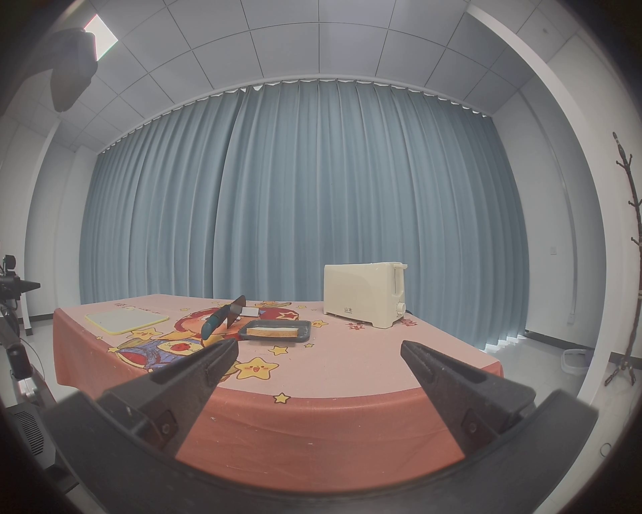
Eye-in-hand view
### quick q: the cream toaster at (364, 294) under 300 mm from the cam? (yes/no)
No

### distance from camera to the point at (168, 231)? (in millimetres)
Around 1242 mm.

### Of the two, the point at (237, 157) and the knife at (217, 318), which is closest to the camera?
The knife at (217, 318) is nearer the lens.

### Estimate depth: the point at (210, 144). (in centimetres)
I'd say 127.7 cm.

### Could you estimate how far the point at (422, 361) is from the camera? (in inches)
It's roughly 2.9 in from the lens.

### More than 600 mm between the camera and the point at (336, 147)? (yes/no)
Yes

